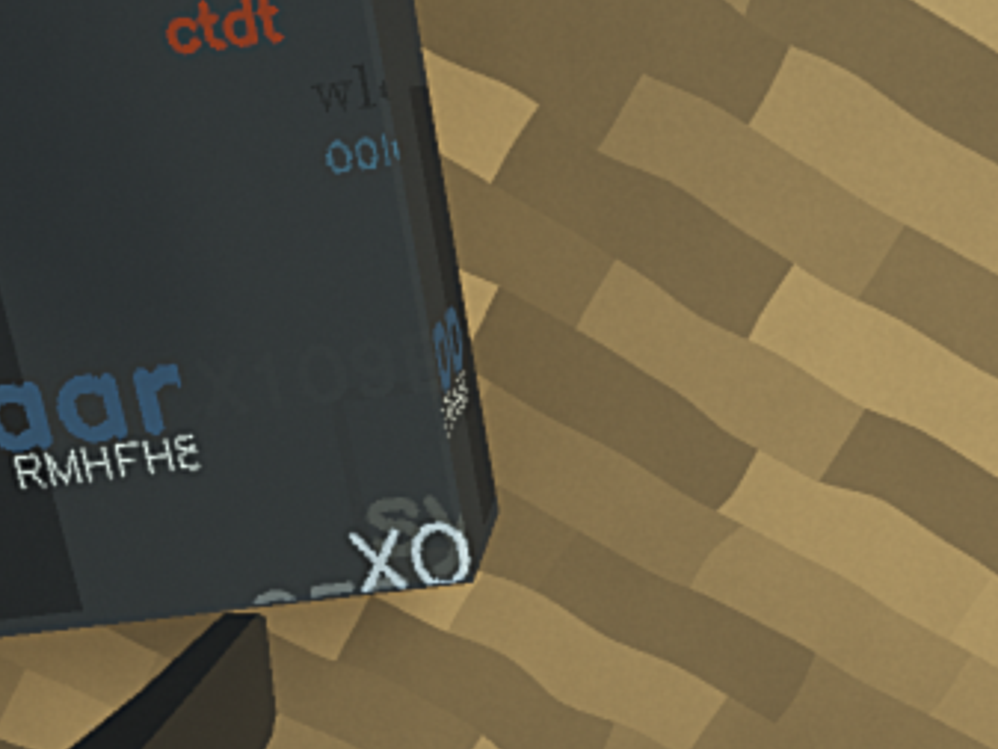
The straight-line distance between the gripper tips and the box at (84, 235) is 0.09 m.
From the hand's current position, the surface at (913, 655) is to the right.
